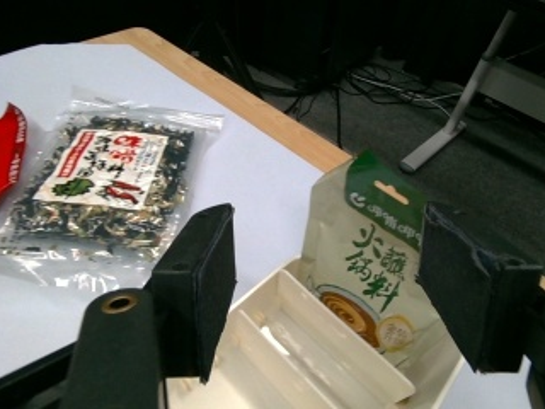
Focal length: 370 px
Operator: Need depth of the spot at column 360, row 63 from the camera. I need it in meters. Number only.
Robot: 2.012
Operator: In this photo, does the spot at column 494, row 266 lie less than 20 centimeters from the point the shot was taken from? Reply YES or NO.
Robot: YES.
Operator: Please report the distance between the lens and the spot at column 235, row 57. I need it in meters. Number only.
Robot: 1.535
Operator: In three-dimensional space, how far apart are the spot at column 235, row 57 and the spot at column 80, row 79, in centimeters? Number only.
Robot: 108.5
